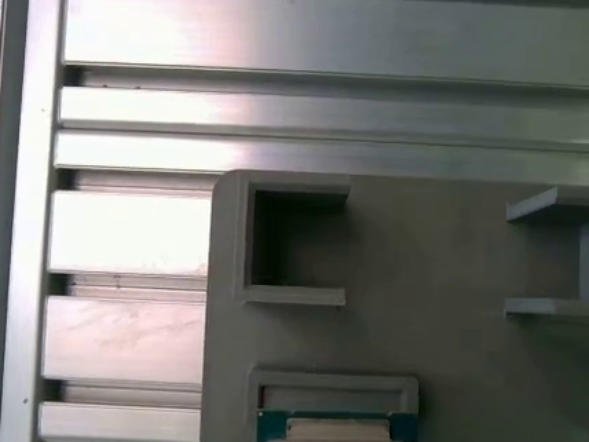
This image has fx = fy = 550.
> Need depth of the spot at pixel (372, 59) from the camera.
21.4 cm
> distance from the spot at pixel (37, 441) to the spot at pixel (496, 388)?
17.1 cm
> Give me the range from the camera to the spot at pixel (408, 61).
21.4 cm
